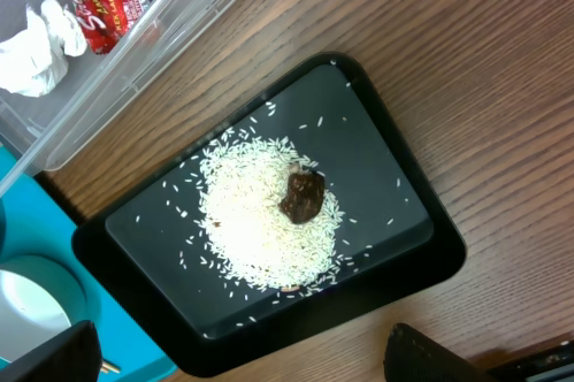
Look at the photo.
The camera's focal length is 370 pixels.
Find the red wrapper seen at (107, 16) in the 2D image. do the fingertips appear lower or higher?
lower
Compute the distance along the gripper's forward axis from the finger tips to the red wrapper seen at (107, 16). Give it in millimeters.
210 mm
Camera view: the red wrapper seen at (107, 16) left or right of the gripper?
left
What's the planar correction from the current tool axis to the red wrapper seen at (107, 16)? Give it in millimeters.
92 mm left, then 83 mm up
